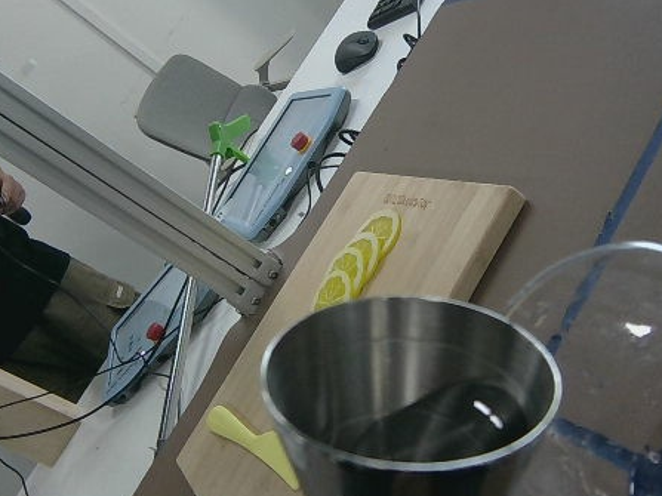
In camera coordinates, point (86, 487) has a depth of 1.09 m.
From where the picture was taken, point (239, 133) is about 1.32 m away.
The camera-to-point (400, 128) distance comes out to 0.71 m.
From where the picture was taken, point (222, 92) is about 2.20 m away.
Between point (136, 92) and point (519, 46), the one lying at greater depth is point (136, 92).
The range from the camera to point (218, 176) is 1.23 m.
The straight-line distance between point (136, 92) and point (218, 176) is 1.45 m.
